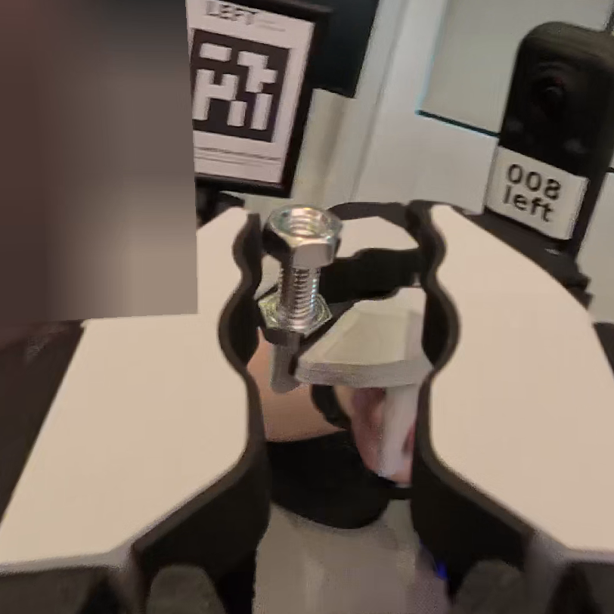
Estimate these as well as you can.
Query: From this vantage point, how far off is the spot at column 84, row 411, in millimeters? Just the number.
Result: 83
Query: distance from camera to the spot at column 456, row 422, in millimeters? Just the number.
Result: 79
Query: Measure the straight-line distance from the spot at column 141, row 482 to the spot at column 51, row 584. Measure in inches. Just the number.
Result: 0.5
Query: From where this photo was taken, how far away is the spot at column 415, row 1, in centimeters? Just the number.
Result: 264.7
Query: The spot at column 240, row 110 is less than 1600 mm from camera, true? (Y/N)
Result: Y
